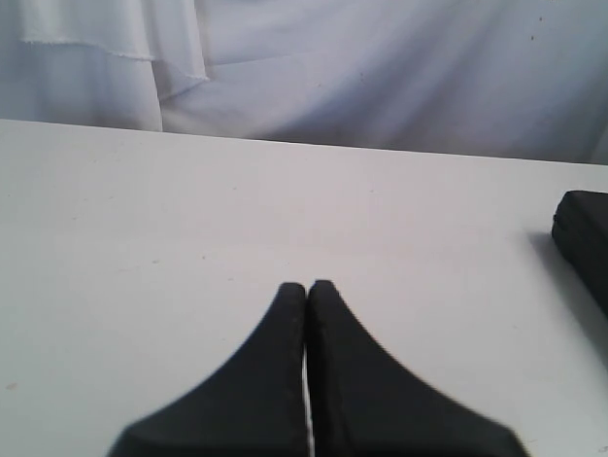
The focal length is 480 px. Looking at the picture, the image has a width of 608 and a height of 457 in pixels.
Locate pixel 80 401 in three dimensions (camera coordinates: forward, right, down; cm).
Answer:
(31.4, -14.3, 11.0)

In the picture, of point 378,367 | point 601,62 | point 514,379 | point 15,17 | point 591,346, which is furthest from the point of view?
point 601,62

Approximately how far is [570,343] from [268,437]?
0.393m

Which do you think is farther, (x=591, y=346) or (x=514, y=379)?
(x=591, y=346)

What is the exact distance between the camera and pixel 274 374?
7.5cm

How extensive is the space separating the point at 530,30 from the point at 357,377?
0.858 m

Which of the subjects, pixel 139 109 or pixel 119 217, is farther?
pixel 139 109

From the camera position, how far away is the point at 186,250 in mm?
449

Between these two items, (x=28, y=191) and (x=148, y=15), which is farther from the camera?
(x=148, y=15)

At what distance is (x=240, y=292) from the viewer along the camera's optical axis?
40.5 centimetres

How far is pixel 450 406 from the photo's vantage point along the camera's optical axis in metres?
0.066

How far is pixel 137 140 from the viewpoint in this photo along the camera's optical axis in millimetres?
641

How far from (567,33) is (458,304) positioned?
23.89 inches

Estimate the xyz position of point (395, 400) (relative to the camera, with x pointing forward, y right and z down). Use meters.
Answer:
(0.068, 0.013, 0.024)

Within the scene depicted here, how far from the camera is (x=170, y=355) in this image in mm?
348

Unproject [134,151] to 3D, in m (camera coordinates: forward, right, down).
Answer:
(0.615, -0.219, -0.100)

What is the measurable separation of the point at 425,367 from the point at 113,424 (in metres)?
0.212

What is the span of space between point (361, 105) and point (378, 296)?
511 millimetres

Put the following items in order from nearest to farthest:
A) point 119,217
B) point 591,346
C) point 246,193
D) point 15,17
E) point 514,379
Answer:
point 514,379 < point 591,346 < point 119,217 < point 246,193 < point 15,17

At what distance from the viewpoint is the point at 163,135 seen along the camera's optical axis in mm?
661

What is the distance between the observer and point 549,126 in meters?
0.862

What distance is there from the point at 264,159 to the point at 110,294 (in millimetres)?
282

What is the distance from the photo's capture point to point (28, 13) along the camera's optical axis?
2.378ft
